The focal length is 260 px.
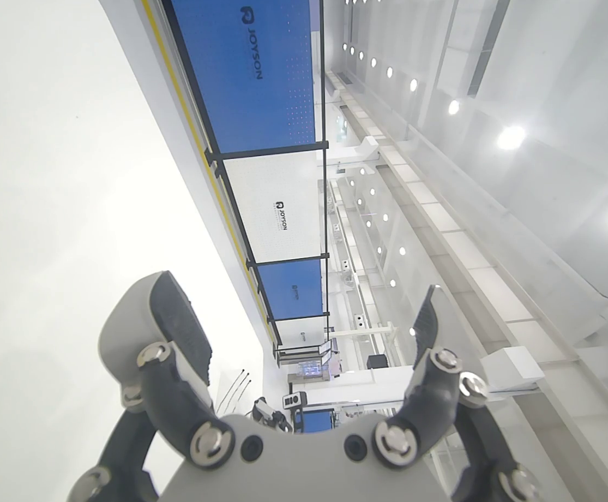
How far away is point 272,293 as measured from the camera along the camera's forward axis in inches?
121.89

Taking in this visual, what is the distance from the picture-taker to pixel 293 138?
2212mm

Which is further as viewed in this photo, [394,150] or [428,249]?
[394,150]

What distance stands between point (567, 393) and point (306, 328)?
2.827m

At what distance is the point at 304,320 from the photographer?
344.2cm

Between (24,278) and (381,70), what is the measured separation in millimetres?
7018

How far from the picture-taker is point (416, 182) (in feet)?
14.845

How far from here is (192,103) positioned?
2.043 meters

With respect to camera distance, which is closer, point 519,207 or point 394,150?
point 519,207

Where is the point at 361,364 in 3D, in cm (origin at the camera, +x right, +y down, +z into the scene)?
(115.7, 226.5, 478.0)

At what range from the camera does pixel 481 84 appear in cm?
326.6

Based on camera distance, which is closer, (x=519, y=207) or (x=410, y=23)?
(x=519, y=207)

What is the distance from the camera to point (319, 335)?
3.692 m

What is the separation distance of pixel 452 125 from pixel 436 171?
68.6 cm

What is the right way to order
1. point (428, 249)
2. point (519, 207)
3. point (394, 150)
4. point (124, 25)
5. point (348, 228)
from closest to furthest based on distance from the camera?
1. point (124, 25)
2. point (519, 207)
3. point (428, 249)
4. point (394, 150)
5. point (348, 228)

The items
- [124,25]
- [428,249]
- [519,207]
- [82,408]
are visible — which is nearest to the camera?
[82,408]

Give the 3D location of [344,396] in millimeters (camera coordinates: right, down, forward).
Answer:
(607, 2154, 3498)

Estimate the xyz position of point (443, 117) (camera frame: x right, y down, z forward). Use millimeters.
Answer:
(2131, -2032, 3988)

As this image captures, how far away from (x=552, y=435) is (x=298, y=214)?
3.503 metres

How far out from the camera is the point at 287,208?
2.365 m

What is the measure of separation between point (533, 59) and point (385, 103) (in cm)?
335.8

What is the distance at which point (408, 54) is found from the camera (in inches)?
185.51

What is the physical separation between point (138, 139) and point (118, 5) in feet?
5.266
